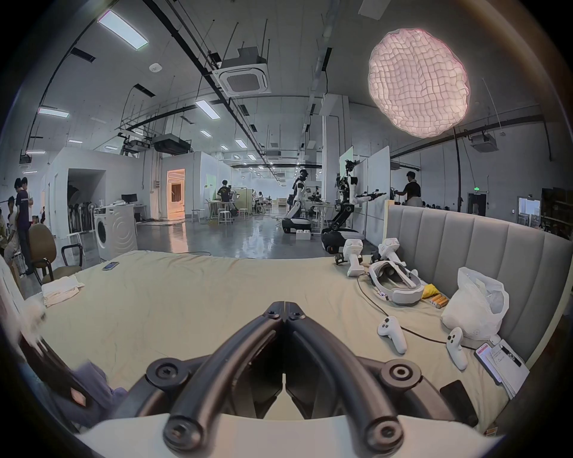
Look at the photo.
Answer this for the image: the surface at x=333, y=252 closer to the camera than the surface at x=181, y=129?
=> yes
Answer this for the image: the surface at x=420, y=252 closer to the camera than the surface at x=224, y=89?
=> yes
Answer this for the image: the surface at x=422, y=137 closer to the camera than the surface at x=351, y=120?
=> yes
What's the depth to the surface at x=211, y=168 (meters)?
=> 6.87 m
